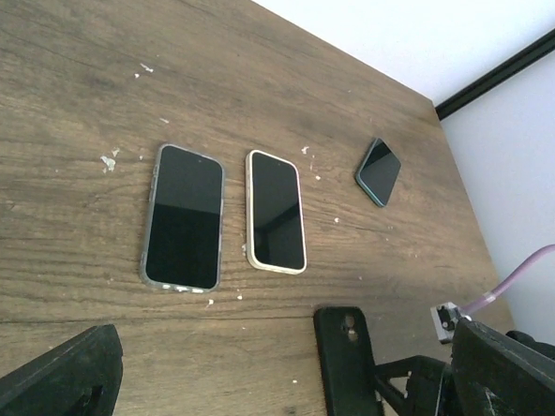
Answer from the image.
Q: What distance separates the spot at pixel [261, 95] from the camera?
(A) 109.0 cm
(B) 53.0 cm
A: B
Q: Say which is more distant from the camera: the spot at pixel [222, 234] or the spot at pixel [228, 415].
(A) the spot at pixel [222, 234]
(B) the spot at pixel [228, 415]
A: A
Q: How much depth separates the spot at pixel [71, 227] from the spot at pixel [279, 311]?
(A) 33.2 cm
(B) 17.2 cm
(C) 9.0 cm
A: C
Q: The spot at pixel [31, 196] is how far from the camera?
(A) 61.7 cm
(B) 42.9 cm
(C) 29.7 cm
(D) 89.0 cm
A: C
